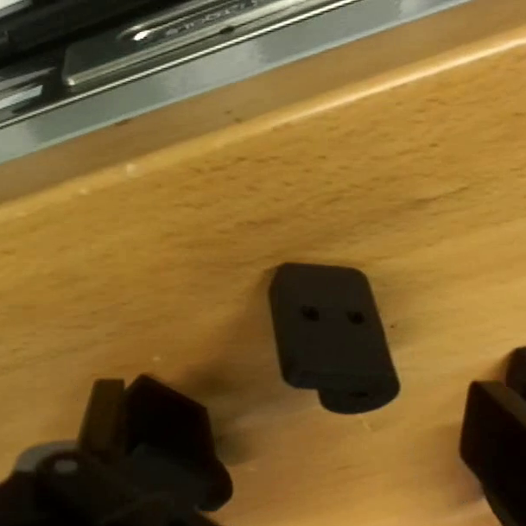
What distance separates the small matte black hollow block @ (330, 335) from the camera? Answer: 18.3 cm.
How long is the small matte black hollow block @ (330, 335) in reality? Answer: 4.8 cm.
